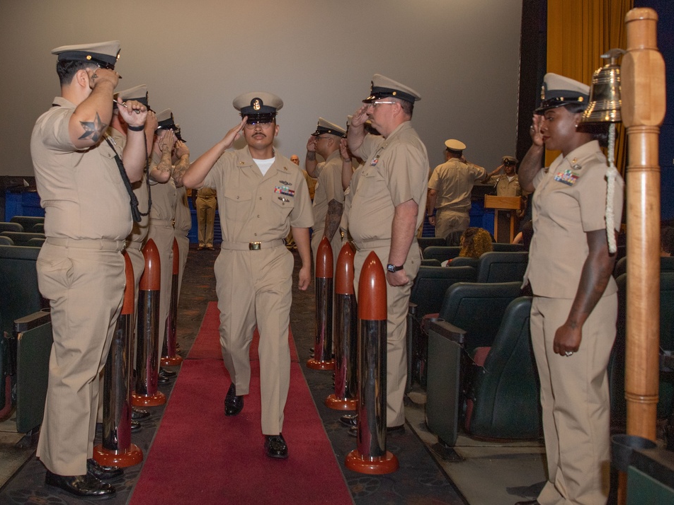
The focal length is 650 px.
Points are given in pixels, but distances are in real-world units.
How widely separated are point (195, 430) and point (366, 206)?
129 centimetres

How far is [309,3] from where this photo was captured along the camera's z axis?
31.4 ft

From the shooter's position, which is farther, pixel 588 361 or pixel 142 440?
pixel 142 440

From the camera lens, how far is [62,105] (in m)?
2.20

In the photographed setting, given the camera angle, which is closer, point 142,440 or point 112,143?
point 112,143

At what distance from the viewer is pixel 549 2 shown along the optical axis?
29.4ft

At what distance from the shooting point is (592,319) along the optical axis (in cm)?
196

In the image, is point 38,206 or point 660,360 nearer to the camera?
point 660,360

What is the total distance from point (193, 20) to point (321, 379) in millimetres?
7304

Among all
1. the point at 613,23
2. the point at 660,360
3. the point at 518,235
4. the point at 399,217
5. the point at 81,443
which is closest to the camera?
the point at 660,360

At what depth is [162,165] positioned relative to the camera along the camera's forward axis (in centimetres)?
338

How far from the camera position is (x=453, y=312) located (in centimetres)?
274

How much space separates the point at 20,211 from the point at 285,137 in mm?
3937

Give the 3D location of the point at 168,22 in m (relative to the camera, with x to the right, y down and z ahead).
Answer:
(-2.48, -3.37, 9.57)

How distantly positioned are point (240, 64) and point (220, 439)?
303 inches

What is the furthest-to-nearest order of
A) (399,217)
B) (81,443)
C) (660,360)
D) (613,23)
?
1. (613,23)
2. (399,217)
3. (81,443)
4. (660,360)

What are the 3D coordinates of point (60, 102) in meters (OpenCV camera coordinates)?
(-0.94, -0.51, 2.21)

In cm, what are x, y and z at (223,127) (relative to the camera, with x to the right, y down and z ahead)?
(-169, -186, 971)

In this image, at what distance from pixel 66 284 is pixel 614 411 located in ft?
6.78

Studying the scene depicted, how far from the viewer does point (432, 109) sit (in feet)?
32.3

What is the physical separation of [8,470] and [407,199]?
1.86 meters

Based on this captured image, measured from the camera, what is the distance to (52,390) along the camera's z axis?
2.22 meters

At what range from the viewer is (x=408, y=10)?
31.7 feet
